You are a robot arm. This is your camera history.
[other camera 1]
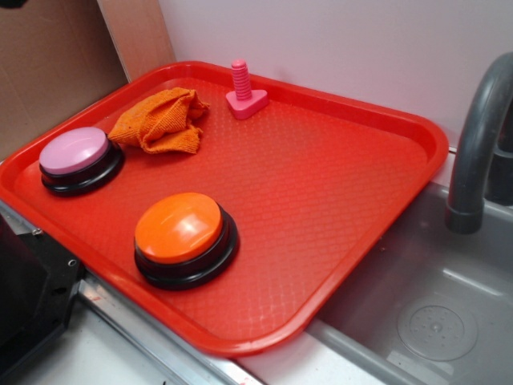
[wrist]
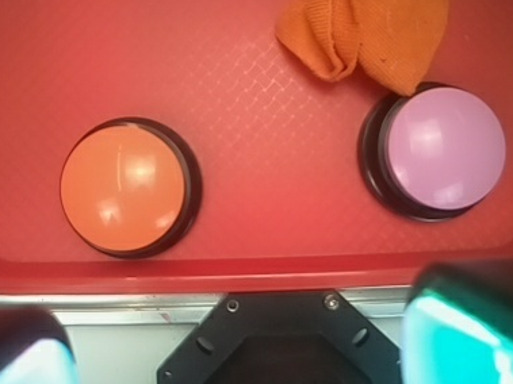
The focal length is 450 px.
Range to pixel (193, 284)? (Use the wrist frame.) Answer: 266 mm.
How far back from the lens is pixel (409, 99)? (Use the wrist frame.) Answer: 256 mm.
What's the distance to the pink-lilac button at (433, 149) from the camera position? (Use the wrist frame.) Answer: 249 mm.
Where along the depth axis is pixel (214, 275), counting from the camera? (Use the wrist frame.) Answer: 267 mm.
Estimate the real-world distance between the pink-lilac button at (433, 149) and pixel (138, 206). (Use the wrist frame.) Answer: 167 mm.
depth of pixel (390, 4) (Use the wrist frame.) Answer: 252 mm.
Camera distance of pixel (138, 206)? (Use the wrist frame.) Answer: 244 mm.
